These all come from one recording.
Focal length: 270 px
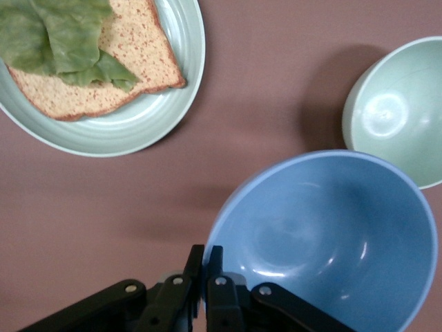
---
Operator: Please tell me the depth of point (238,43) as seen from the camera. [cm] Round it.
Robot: 26 centimetres
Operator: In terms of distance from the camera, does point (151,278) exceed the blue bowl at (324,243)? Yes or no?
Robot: Yes
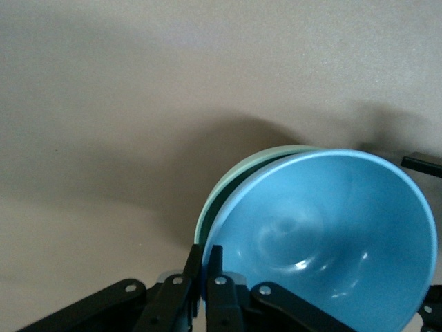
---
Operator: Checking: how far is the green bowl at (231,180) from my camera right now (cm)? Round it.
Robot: 17 centimetres
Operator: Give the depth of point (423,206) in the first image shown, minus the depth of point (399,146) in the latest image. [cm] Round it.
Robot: -7 centimetres
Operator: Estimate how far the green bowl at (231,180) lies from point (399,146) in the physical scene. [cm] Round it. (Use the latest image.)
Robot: 15 centimetres
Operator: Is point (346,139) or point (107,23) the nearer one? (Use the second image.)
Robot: Point (107,23)
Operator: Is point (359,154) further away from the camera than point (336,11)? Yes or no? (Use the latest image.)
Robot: No
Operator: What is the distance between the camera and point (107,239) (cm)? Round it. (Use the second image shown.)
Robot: 24 centimetres
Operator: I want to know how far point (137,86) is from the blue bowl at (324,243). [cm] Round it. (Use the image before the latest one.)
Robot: 20 centimetres
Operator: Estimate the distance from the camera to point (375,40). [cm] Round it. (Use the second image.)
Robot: 18 centimetres
